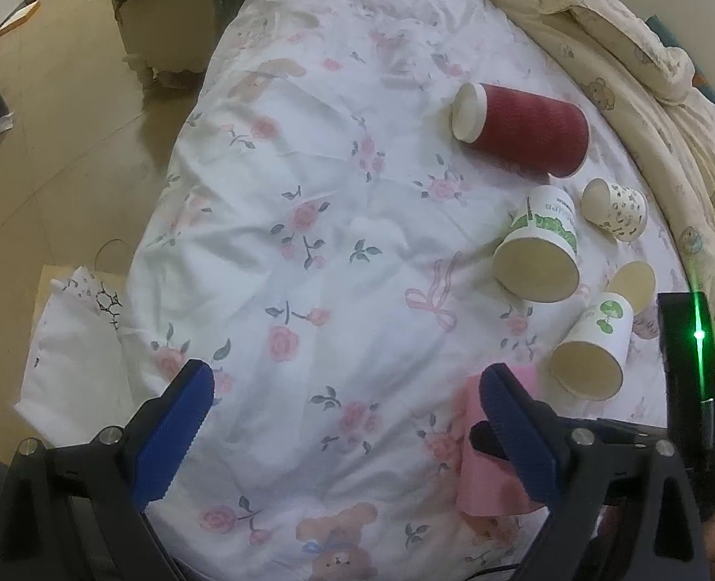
<question>Where along the depth axis is pixel <159, 390>, counting from the camera? Tell me briefly.</question>
<answer>Close to 15.5 centimeters.</answer>
<question>Where along the depth axis is pixel <324, 58>, counting from the camera? Tell me briefly.</question>
<answer>Close to 23.9 centimeters.</answer>
<question>Where along the depth axis is pixel <491, 529>, counting from the camera? Tell me briefly.</question>
<answer>Close to 18.6 centimeters.</answer>
